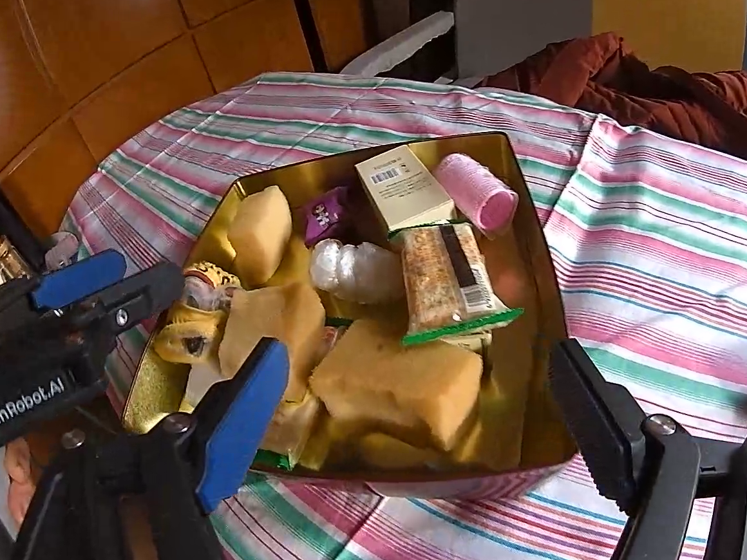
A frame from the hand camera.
The z-distance from the camera to the gold tray is 20cm.
The pink roller is roughly 4cm across.
The distance from the camera to the pink roller comes out to 28cm.
Based on the photo, the length of the pink roller is estimated at 7cm.
